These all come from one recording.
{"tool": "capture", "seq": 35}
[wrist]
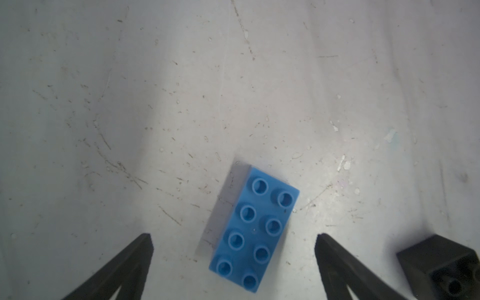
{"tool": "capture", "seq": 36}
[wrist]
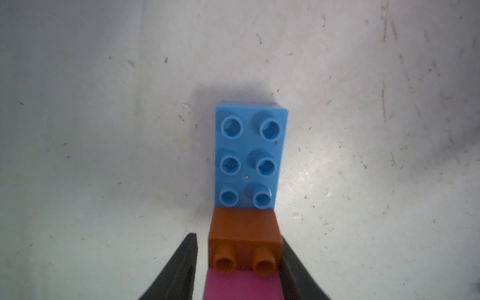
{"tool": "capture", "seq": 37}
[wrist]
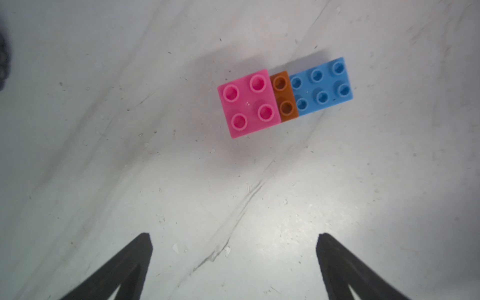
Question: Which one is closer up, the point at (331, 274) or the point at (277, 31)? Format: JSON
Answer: {"result": "point at (331, 274)"}

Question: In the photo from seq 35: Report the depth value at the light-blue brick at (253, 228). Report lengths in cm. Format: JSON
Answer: {"result_cm": 10.3}

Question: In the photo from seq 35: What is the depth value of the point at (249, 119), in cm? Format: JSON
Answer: {"result_cm": 12.2}

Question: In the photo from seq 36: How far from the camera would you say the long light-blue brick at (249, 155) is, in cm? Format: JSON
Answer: {"result_cm": 7.8}

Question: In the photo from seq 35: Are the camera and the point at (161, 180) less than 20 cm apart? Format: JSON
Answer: {"result": true}

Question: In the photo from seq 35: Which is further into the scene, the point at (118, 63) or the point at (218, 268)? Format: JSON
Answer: {"result": "point at (118, 63)"}

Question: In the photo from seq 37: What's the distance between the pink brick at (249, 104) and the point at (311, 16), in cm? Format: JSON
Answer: {"result_cm": 11.1}

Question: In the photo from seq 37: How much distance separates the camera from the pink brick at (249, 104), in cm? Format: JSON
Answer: {"result_cm": 10.2}

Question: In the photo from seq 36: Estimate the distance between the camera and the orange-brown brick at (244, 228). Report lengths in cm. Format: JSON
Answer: {"result_cm": 7.6}

